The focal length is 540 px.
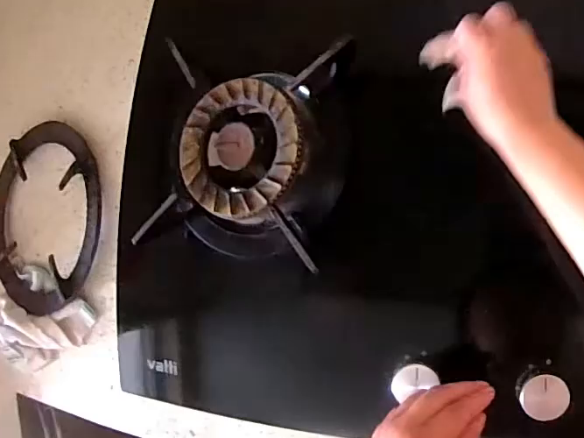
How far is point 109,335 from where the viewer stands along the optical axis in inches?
23.37

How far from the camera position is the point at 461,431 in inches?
13.35

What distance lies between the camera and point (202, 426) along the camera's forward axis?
0.552 metres

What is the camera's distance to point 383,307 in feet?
3.872

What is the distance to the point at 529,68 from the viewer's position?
366 mm
